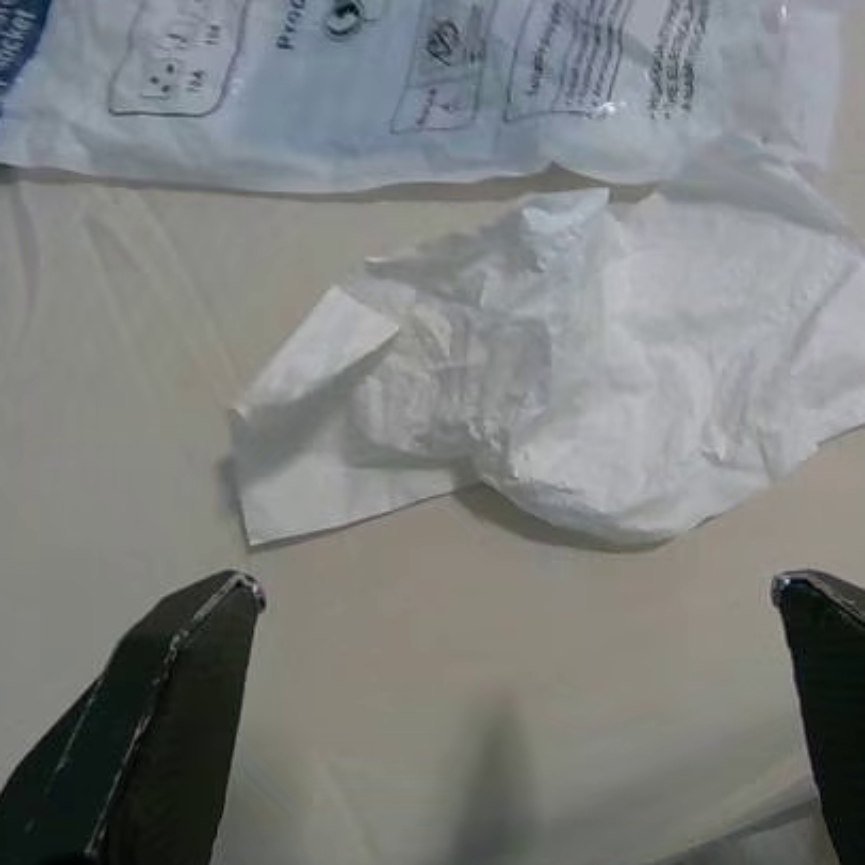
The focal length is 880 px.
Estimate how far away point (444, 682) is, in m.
0.215
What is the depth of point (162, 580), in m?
0.247
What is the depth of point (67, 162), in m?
0.308
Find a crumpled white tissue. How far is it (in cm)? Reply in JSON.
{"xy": [599, 395], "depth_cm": 20.9}
